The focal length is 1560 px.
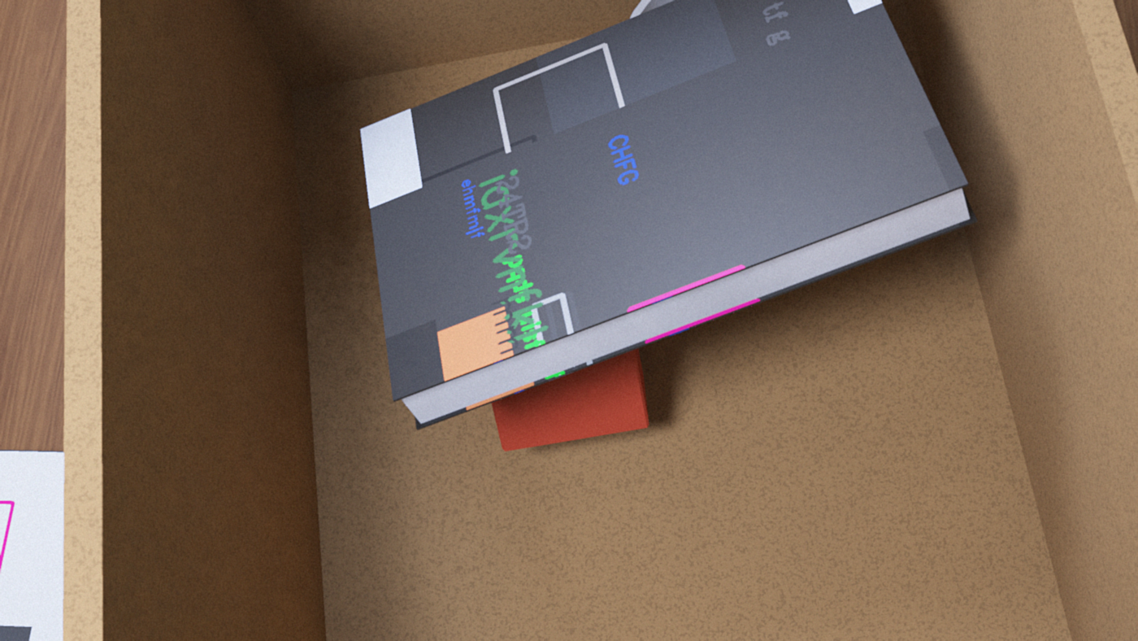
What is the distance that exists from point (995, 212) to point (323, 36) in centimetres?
29.6

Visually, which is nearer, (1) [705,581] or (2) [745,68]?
(2) [745,68]

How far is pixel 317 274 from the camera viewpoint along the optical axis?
67.7cm

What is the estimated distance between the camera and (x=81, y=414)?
422 millimetres

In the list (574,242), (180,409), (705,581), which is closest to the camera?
(180,409)

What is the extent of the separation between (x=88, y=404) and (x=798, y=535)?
29.0 centimetres

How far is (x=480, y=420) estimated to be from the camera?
2.101 ft

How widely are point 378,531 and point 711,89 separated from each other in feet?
0.73

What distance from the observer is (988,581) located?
58.7cm

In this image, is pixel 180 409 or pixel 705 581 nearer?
pixel 180 409

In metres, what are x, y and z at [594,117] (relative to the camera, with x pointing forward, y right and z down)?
(0.567, 0.009, -0.074)

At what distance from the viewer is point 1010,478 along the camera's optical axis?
601 millimetres

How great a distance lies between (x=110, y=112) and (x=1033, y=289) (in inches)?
12.20

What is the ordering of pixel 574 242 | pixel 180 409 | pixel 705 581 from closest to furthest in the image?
pixel 180 409 < pixel 574 242 < pixel 705 581

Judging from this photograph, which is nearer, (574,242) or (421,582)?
(574,242)

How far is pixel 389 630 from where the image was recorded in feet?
2.00

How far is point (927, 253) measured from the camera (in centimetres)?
64.3

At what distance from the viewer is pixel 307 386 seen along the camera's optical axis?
0.65m

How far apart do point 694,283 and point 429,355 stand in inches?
3.69

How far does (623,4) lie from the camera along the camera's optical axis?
2.259 ft

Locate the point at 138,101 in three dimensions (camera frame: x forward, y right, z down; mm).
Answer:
(497, -137, -70)

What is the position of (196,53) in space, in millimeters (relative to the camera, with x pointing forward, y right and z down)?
(572, -136, -98)

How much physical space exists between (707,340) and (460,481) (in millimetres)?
116
